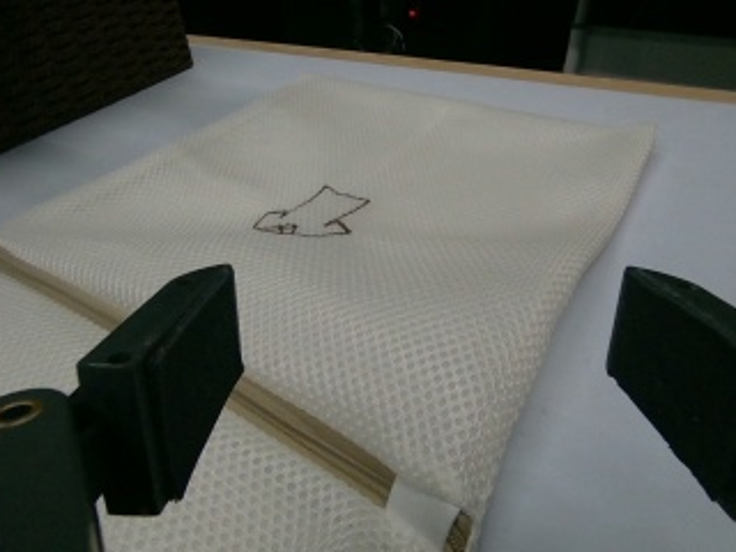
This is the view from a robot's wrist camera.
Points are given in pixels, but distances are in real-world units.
The distance of the point at (x=435, y=445) from the point at (x=323, y=132) is about 27cm.
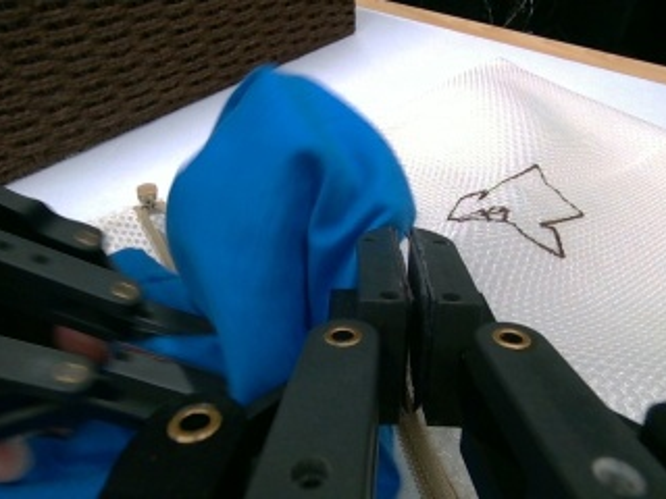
The distance of the point at (x=460, y=321) from the point at (x=571, y=290) is about 16cm.
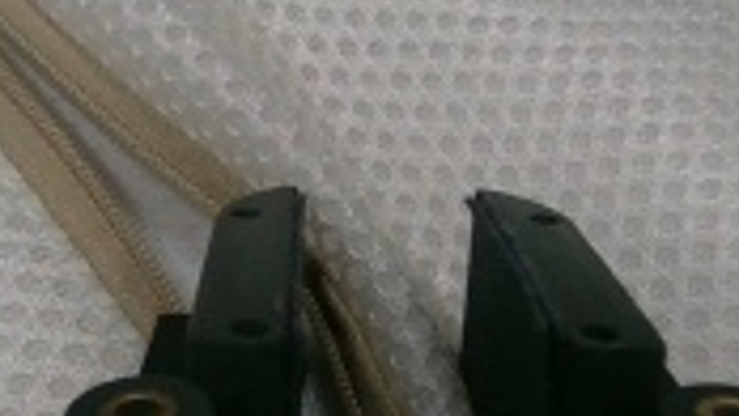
The distance of the point at (x=341, y=23) from the point at (x=112, y=413) is about 7cm.
